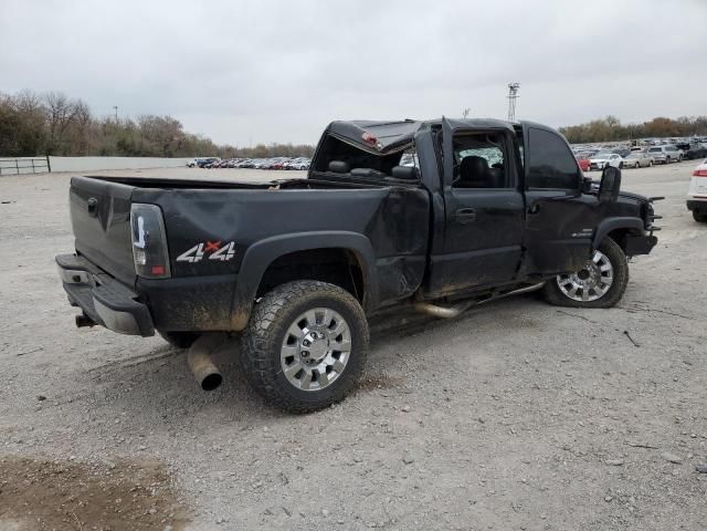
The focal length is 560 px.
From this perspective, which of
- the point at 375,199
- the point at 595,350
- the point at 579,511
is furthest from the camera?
the point at 595,350

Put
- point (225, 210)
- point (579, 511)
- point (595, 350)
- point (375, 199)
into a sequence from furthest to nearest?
point (595, 350)
point (375, 199)
point (225, 210)
point (579, 511)

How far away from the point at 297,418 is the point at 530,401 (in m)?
1.59

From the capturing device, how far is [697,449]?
3.21 meters

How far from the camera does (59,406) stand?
3836 millimetres

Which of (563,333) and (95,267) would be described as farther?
(563,333)

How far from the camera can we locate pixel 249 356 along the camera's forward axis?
11.3ft

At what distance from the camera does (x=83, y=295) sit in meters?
3.83

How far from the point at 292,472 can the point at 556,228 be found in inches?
133

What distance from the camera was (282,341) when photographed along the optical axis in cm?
346

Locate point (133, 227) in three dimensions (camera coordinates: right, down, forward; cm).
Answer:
(-123, -21, 312)

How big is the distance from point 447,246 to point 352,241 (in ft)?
3.19

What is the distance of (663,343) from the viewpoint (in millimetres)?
4863

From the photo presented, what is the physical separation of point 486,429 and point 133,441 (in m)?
2.17

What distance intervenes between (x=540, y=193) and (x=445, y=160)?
1.21m

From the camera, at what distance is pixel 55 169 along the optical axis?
54.7 m

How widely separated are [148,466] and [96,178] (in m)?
2.25

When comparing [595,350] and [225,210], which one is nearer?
[225,210]

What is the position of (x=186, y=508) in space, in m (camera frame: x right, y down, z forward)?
(-0.83, 1.20, 2.77)

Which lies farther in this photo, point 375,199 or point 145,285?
point 375,199

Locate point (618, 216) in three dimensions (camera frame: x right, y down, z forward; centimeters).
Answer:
(272, -50, 573)

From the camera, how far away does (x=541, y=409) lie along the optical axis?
146 inches

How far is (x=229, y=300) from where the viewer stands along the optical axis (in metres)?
3.34
